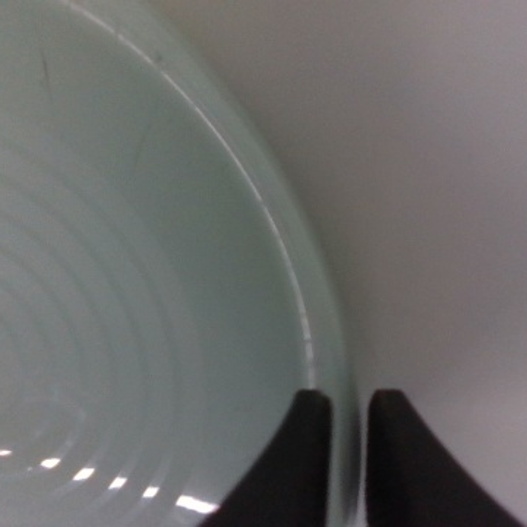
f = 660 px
The distance from the fingertips to the bowl @ 65,264 is 69 millimetres.
